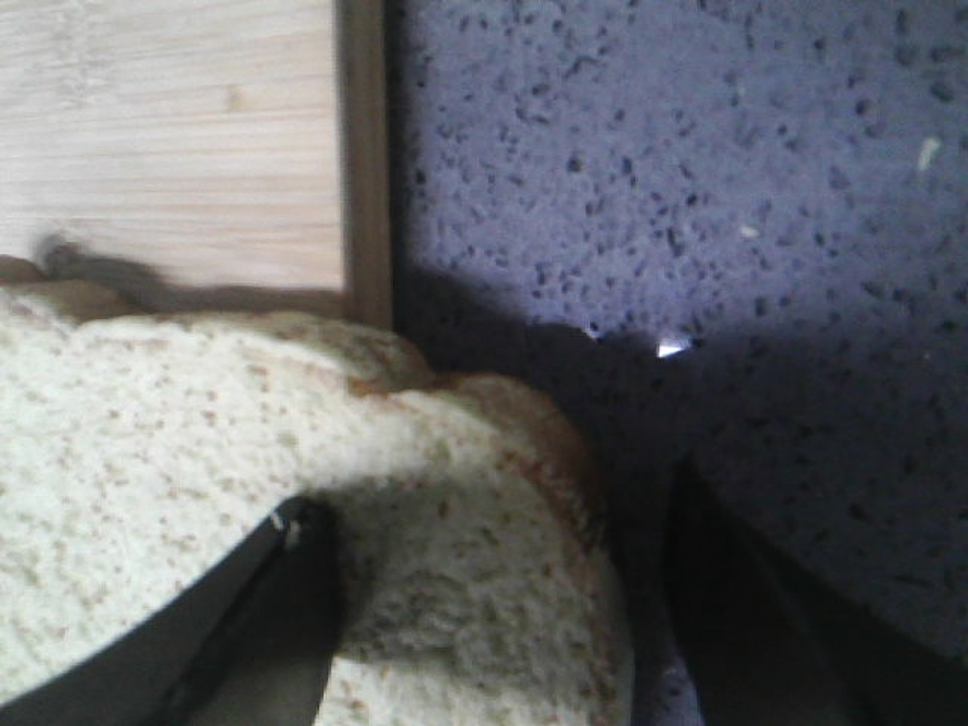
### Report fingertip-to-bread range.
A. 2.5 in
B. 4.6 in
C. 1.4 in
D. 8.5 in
A

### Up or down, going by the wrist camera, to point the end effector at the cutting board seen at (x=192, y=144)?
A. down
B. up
B

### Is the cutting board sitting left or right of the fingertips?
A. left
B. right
A

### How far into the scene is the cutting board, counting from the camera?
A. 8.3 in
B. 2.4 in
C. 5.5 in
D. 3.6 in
C

